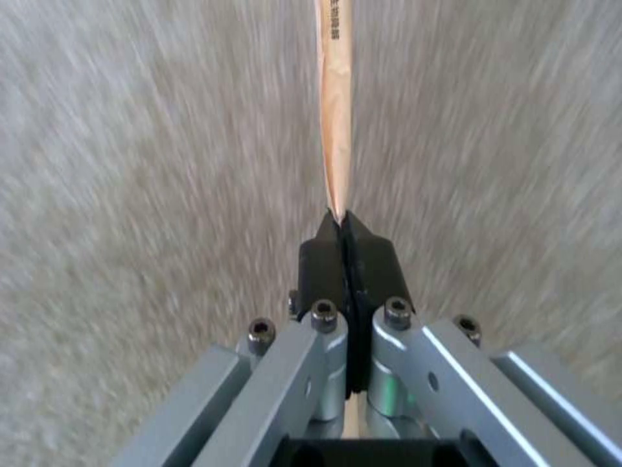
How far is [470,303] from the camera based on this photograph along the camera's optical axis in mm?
142

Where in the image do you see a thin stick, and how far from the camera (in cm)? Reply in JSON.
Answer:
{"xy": [335, 97], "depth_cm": 14.2}

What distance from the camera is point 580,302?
138mm

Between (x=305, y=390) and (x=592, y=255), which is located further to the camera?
(x=592, y=255)

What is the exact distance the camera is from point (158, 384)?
0.149 meters

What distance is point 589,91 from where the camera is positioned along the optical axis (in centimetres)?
14.7

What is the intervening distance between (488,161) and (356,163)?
0.062m

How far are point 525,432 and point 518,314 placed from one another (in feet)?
0.326

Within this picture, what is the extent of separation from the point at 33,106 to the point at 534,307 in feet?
0.861

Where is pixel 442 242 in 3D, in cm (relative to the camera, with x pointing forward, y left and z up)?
(14.5, -6.1, -0.3)

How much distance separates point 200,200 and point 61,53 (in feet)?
0.335

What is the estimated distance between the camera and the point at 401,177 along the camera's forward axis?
150mm

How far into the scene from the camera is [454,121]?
15.1cm

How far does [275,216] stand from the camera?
153 millimetres

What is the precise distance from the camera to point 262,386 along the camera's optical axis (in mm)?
68

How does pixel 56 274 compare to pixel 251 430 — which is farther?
pixel 56 274

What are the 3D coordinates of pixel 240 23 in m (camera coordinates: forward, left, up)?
(0.164, 0.037, 0.082)
